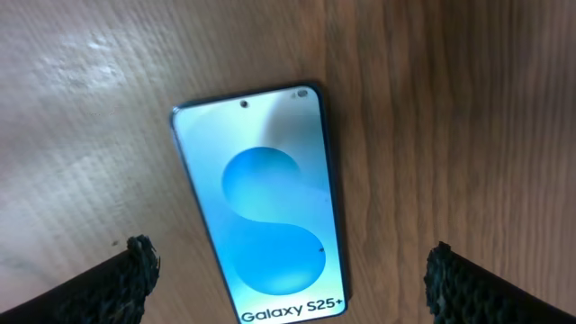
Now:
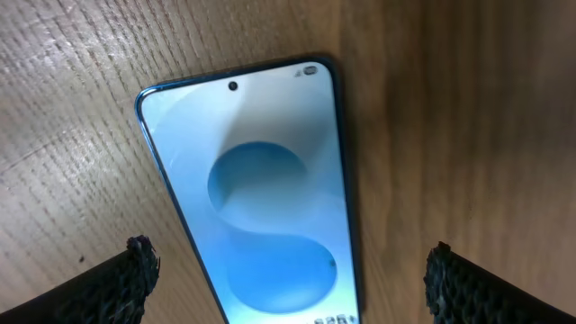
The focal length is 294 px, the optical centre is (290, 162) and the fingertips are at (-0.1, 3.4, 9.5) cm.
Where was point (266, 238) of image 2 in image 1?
[267, 226]
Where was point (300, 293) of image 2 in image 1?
[294, 277]
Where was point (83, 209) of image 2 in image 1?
[119, 200]
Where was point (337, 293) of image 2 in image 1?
[326, 278]
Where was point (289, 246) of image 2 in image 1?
[285, 234]
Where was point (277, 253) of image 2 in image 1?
[276, 240]
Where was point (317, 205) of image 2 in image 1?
[307, 199]
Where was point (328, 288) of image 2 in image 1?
[317, 272]
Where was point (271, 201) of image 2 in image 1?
[271, 195]
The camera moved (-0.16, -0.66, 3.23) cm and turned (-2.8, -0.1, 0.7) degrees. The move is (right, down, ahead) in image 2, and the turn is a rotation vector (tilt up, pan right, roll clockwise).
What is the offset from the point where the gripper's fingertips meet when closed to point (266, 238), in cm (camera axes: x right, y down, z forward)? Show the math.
Match in image 1: (267, 226)
Lens distortion: small
Without the rotation = (267, 226) rotated by (2.8, 0.1, -0.7) degrees = (268, 211)
Shift in y = 211 - 238 = -27 px
Pixels from centre = 211 - 162 = 49 px
Depth = (focal length · move down - pixels from centre · move ahead) / shift = (294 · (-0.66) - 49 · 3.23) / (-27) = (-194.04 - 158.27) / (-27) = -352.31 / (-27) = 13.0 cm
Right of the camera = (x - centre x) · depth / focal length = (266 - 290) · 13.0 / 294 = -1.1 cm
Down from the camera = (y - centre y) · depth / focal length = (238 - 162) · 13.0 / 294 = 3.4 cm
From the fingertips = (right, down, depth) - fingertips = (-1.1, 3.4, 13.0) - (-0.1, 3.4, 9.5) = (-1.0, 0.0, 3.5) cm
Is that point where the fingertips would close? no
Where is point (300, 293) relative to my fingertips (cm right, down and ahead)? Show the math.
Match in image 1: (294, 277)
Lens distortion: small
Without the rotation = (294, 277) rotated by (2.8, 0.1, -0.7) degrees = (296, 261)
Shift in y = 261 - 293 = -32 px
Pixels from centre = 261 - 162 = 99 px
Depth = (focal length · move down - pixels from centre · move ahead) / shift = (294 · (-0.66) - 99 · 3.23) / (-32) = (-194.04 - 319.77) / (-32) = -513.81 / (-32) = 16.1 cm
Right of the camera = (x - centre x) · depth / focal length = (300 - 290) · 16.1 / 294 = 0.5 cm
Down from the camera = (y - centre y) · depth / focal length = (293 - 162) · 16.1 / 294 = 7.2 cm
From the fingertips = (right, down, depth) - fingertips = (0.5, 7.2, 16.1) - (-0.1, 3.4, 9.5) = (0.6, 3.8, 6.6) cm
Is that point where the fingertips would close? no
